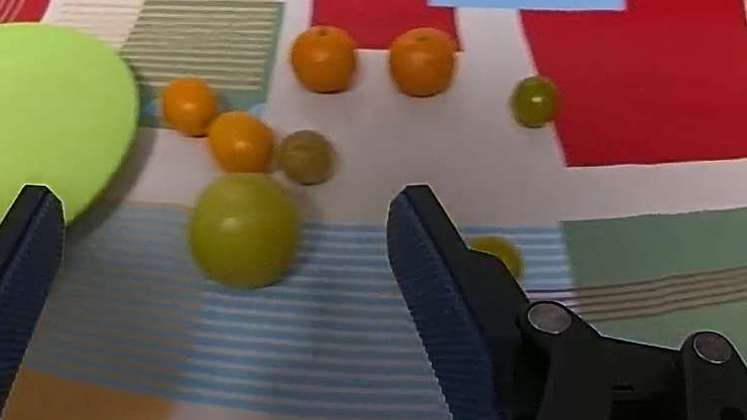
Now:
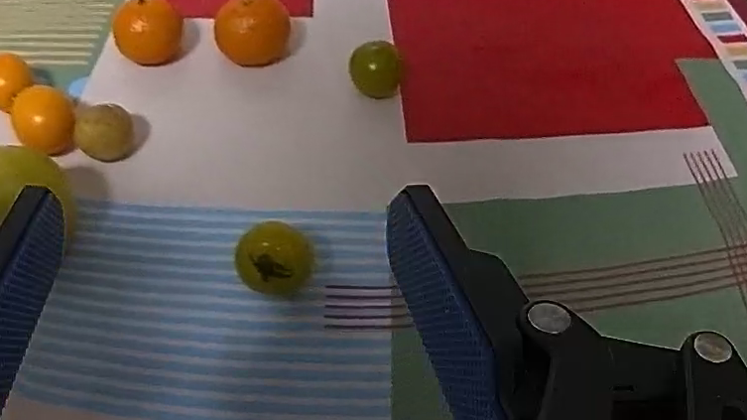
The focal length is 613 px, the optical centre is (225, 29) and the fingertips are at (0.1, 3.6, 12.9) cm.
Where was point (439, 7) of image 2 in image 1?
[570, 45]
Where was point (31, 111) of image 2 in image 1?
[233, 137]
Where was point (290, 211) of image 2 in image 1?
[478, 228]
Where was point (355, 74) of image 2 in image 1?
[515, 106]
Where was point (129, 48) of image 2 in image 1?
[309, 76]
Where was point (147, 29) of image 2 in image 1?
[328, 59]
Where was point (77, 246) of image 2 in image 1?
[296, 266]
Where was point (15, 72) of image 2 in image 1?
[201, 97]
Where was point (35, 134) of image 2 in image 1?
[238, 159]
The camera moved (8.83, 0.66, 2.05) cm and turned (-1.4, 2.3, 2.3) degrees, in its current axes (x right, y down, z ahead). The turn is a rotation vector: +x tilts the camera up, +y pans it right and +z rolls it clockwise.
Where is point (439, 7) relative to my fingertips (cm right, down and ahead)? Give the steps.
Same point in image 1: (570, 45)
Lens distortion: too large to triangulate
Estimated depth: about 35.9 cm
Right of the camera: about 13.1 cm
Down from the camera: about -1.3 cm
Offset = (right, down, depth) - fingertips = (13.1, -1.3, 35.9) - (0.1, 3.6, 12.9) = (13.0, -4.9, 23.0) cm
Between the fingers? no
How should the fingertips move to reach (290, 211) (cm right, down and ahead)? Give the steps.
Same point in image 1: (478, 228)
Lens distortion: too large to triangulate
Estimated depth: about 25.4 cm
Right of the camera: about 2.8 cm
Down from the camera: about 7.8 cm
Offset = (right, down, depth) - fingertips = (2.8, 7.8, 25.4) - (0.1, 3.6, 12.9) = (2.7, 4.2, 12.5) cm
Between the fingers? no
